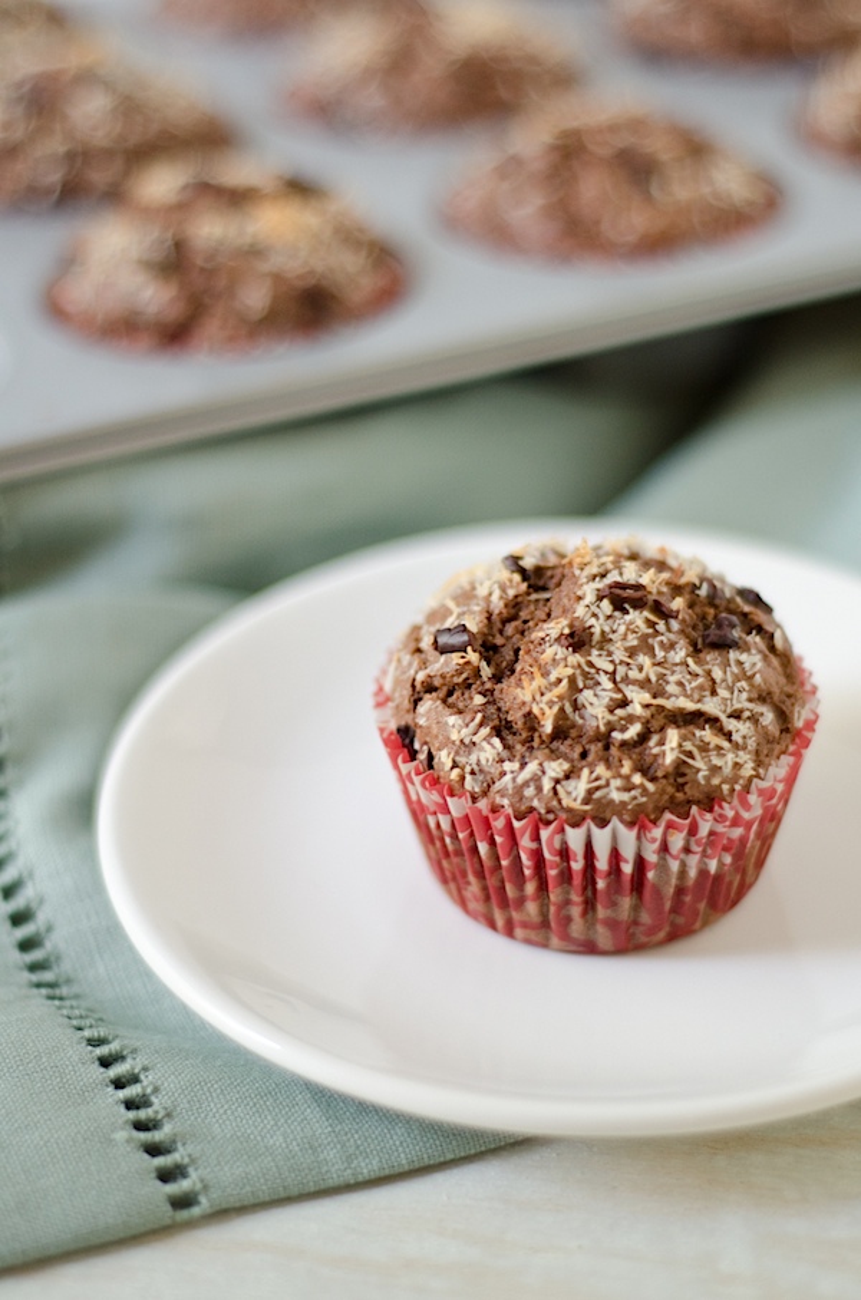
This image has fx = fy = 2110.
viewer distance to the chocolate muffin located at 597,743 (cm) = 33.8
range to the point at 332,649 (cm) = 41.7
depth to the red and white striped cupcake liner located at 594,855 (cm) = 34.4
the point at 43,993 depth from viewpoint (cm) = 36.4
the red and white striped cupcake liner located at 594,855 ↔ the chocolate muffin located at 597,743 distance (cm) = 1.9
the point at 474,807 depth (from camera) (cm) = 34.4
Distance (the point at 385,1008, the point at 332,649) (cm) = 9.7
